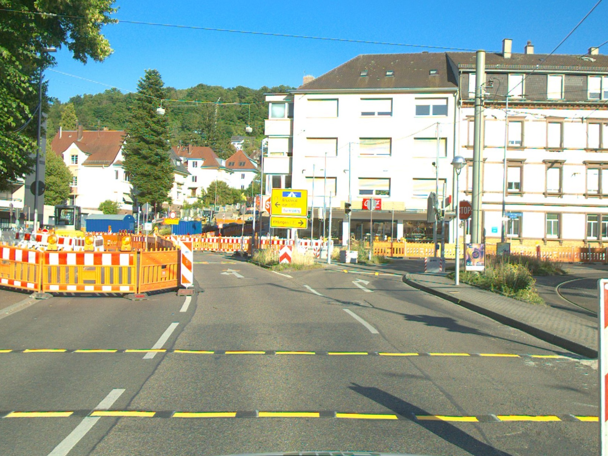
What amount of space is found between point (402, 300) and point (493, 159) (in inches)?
1384

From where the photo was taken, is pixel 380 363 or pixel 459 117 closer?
pixel 380 363

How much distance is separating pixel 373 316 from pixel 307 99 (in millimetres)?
39168

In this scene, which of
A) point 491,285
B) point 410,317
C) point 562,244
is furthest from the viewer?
point 562,244

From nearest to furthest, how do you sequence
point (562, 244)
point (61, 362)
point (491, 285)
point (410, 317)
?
point (61, 362) → point (410, 317) → point (491, 285) → point (562, 244)

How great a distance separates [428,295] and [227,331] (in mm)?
7943

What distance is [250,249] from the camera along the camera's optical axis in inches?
1443

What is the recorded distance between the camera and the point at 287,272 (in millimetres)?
23899

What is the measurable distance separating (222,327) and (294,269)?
1537cm

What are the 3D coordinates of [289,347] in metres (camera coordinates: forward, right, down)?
(8.38, -0.20, 1.55)

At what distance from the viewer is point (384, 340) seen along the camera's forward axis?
907cm

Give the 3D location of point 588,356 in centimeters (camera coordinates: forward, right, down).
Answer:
(805, 371, 160)

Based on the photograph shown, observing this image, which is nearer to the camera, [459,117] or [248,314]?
[248,314]

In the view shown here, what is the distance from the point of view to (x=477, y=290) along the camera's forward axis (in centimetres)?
1661

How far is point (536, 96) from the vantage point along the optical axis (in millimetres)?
46766

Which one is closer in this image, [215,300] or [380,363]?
[380,363]

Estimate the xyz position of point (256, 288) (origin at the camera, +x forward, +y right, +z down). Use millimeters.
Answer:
(17300, -1337, 1620)

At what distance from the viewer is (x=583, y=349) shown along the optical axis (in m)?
8.58

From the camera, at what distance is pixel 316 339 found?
29.3ft

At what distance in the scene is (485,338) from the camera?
31.0 feet

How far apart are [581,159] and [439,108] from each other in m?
11.9

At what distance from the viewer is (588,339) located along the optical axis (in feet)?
29.6

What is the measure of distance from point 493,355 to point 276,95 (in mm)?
43858
